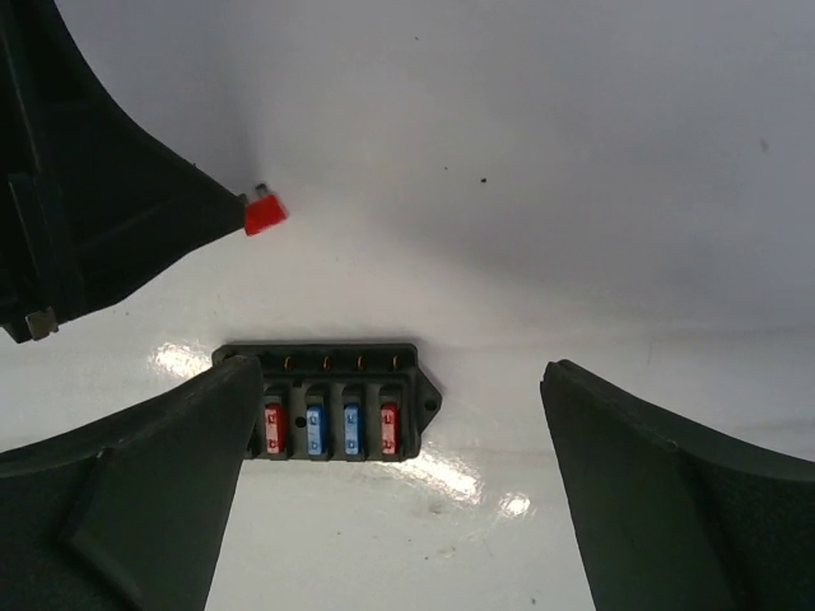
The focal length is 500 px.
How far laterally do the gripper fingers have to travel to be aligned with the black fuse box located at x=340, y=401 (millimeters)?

23 millimeters left

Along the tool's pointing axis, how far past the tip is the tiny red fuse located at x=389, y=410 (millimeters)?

13 millimeters

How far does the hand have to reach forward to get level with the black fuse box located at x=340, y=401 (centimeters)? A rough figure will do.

2 centimeters

